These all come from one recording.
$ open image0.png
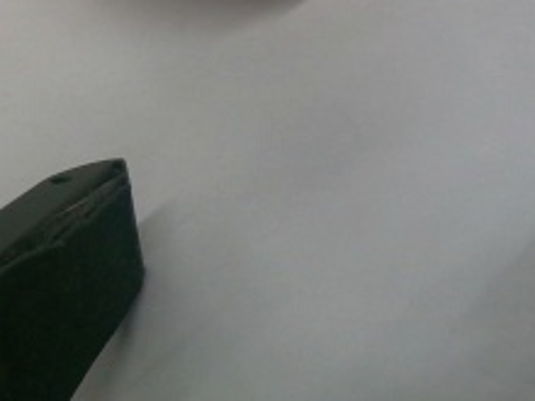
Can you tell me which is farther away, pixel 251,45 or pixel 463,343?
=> Pixel 251,45.
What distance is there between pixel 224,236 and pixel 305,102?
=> 3.3 centimetres.
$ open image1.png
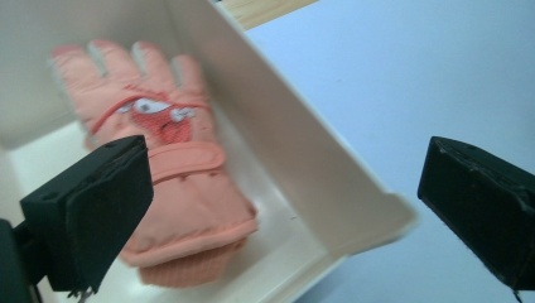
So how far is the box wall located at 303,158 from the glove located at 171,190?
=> 9.4 centimetres.
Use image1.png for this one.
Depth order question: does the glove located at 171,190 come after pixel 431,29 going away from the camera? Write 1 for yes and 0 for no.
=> 0
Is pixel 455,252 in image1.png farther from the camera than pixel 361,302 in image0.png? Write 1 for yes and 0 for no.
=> 1
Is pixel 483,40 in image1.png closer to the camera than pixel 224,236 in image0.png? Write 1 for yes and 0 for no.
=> 0
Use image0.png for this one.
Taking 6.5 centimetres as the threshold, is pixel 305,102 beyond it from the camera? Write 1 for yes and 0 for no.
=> 1
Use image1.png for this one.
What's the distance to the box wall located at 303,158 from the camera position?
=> 20.2 centimetres.
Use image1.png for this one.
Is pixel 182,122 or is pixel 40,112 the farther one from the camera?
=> Pixel 40,112.
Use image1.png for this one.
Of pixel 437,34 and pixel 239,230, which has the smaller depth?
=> Pixel 239,230.
